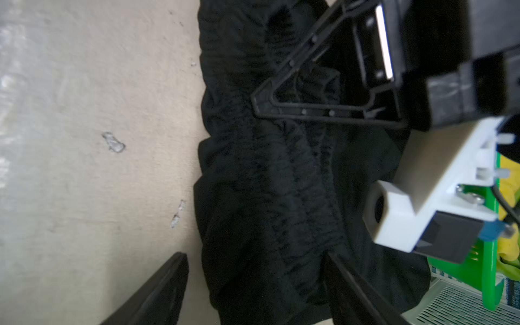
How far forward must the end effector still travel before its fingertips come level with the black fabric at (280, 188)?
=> About 2 centimetres
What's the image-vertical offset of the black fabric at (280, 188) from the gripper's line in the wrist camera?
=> Up 3 centimetres
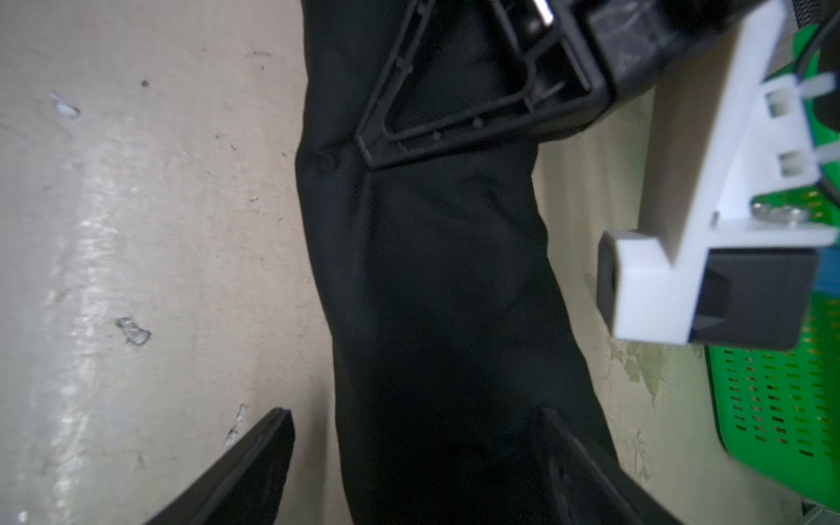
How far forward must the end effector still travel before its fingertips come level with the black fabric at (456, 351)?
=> About 2 centimetres
